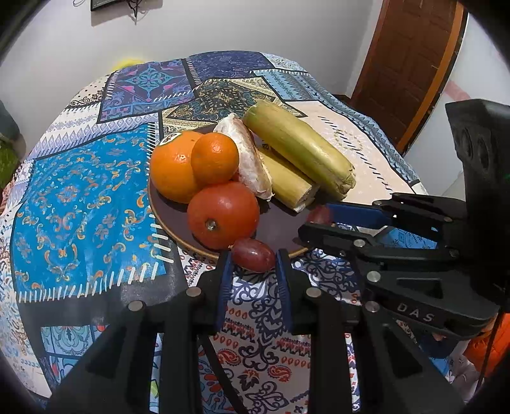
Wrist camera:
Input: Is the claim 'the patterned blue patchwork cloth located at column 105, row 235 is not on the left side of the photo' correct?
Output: No
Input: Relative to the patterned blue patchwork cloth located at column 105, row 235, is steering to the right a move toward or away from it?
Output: Away from
